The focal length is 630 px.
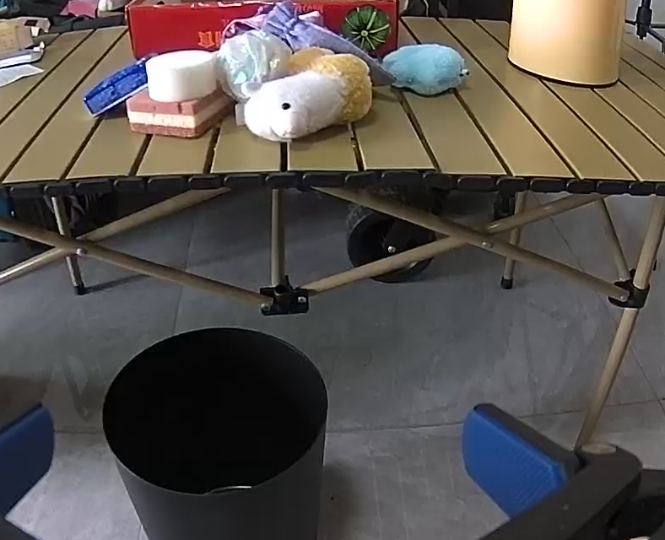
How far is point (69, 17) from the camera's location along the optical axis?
3.300 feet

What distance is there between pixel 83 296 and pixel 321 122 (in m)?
0.80

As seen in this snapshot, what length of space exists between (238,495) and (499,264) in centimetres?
86.9

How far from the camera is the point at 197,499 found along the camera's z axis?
484 millimetres

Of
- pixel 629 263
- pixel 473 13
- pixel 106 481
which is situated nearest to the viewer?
pixel 106 481

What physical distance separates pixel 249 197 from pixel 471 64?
0.82 meters

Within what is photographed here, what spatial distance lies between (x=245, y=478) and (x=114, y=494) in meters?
0.19

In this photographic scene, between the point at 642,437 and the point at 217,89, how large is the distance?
0.80 m

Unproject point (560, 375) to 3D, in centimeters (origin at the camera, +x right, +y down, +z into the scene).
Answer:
(38.1, 17.3, 98.5)

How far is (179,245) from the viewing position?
128.2 centimetres

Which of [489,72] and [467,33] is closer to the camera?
[489,72]

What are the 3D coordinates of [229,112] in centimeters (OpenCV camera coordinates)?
(-9.4, -14.7, 56.8)

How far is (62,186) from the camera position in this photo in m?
0.47

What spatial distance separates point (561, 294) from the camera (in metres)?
1.16

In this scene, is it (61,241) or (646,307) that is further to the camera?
(646,307)

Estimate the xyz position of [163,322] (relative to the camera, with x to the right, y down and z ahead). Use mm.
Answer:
(-297, 94, 1078)

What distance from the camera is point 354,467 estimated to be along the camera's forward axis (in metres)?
0.84

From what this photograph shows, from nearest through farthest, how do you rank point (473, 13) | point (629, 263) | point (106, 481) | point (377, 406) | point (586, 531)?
point (586, 531), point (106, 481), point (377, 406), point (473, 13), point (629, 263)

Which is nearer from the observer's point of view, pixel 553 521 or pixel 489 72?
pixel 553 521

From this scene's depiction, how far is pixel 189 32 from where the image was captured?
27.83 inches

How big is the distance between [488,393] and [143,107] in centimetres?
68.5

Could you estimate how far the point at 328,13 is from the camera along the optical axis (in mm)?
693

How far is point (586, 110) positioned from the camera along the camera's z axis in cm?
60.5
